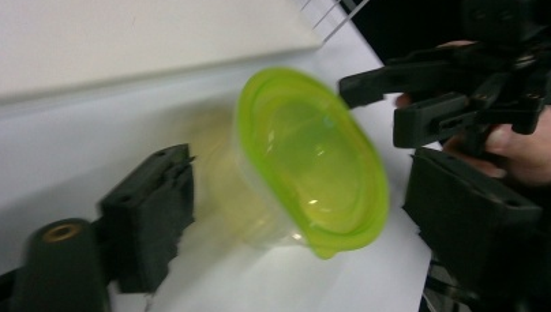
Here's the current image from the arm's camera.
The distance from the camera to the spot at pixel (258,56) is 9.9 inches.
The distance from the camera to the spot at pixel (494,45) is 8.3 inches.
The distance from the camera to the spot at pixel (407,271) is 10.3 inches.
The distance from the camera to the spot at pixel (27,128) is 5.1 inches.
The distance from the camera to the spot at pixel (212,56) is 8.3 inches.
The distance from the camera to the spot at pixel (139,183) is 2.7 inches.
